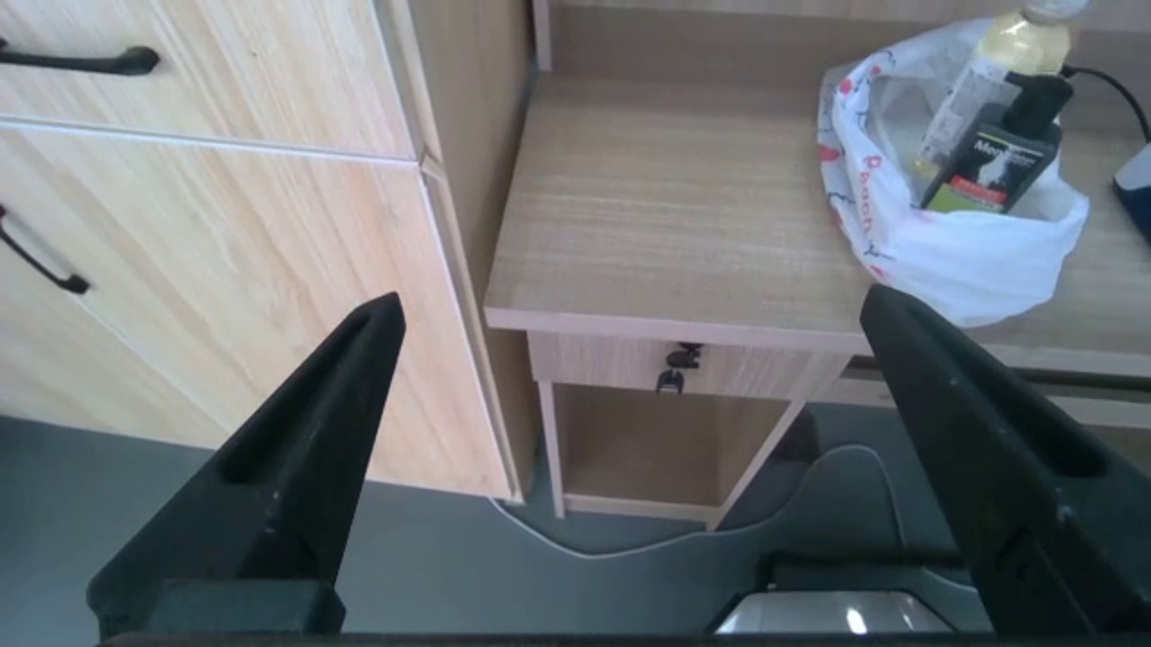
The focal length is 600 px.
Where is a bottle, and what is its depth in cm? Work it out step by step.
Pixel: (1009, 144)
Edges: (970, 126), (1040, 173)
Span in pixels = sqrt((1040 - 970)^2 + (173 - 126)^2) = 84 px
Real span ≈ 6.5 cm
Depth = focal length * real span / span in pixels = 600 * 6.5 / 84 = 46.4 cm
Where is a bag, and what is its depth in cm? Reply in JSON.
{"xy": [968, 259], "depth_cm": 42.4}
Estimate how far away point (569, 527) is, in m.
1.08
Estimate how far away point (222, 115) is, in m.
0.40
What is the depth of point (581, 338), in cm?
52.3
